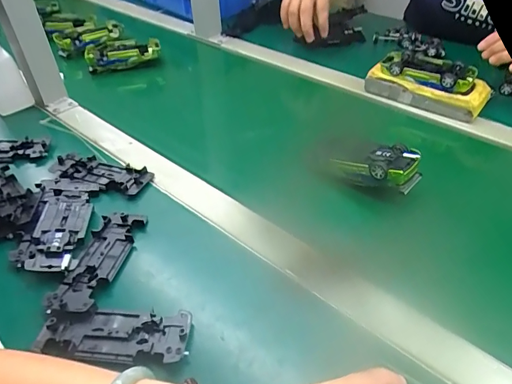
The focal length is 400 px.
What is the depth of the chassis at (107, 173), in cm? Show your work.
Opposite edges: (53, 163), (147, 183)
Physical size ≈ 11.6 cm
Size in the image = √((147 - 53)² + (183 - 163)²) = 96 px
Depth = focal length · physical size / size in the image = 400 · 11.6 / 96 = 48.3 cm
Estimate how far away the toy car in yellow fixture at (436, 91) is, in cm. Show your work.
Opposite edges: (373, 66), (488, 101)
Physical size ≈ 18.1 cm
Size in the image = √((488 - 373)² + (101 - 66)²) = 120 px
Depth = focal length · physical size / size in the image = 400 · 18.1 / 120 = 60.3 cm
